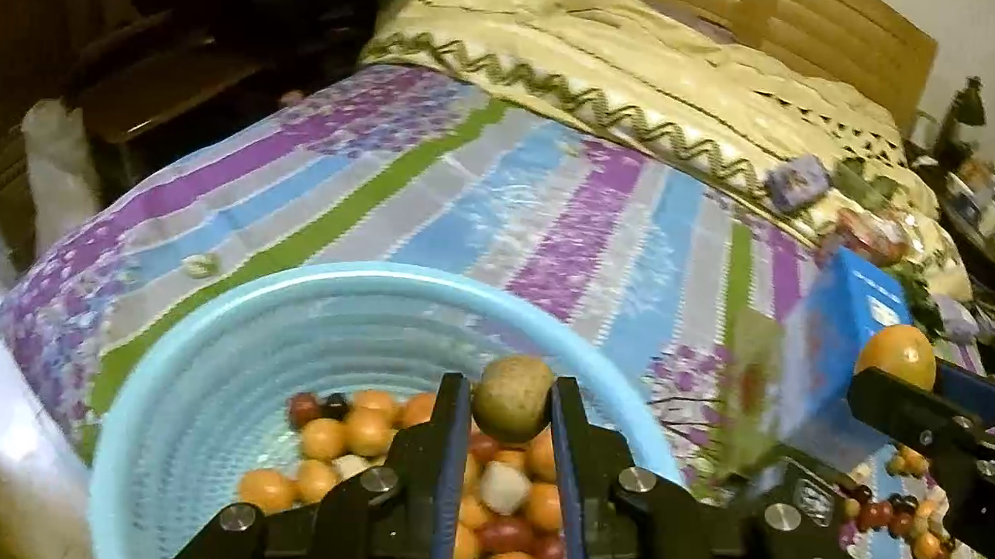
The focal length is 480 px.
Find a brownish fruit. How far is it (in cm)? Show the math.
Pixel: (515, 399)
Endpoints: (502, 443), (519, 354)
Span in pixels = √((519 − 502)² + (443 − 354)²) = 91 px
Actual span ≈ 2.3 cm
Depth = focal length × actual span / span in pixels = 480 × 2.3 / 91 = 12.1 cm
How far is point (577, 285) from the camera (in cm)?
53.4
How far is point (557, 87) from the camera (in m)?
0.830
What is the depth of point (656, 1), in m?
1.458
